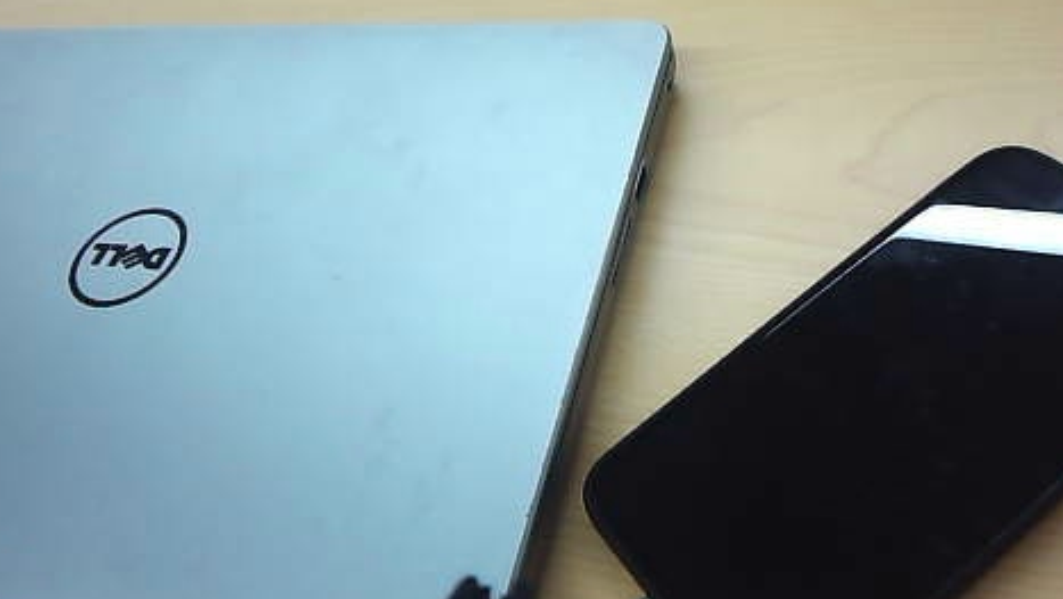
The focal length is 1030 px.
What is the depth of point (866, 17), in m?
0.366
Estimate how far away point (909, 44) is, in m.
0.353
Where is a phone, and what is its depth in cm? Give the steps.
Location: (925, 417)
Opposite edges: (811, 290), (1026, 532)
Span in pixels = √((1026 - 811)² + (532 - 290)²) = 324 px
True span ≈ 8.0 cm
Distance from the camera = focal length × true span / span in pixels = 1030 × 8.0 / 324 = 25.4 cm
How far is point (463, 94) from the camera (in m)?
0.355
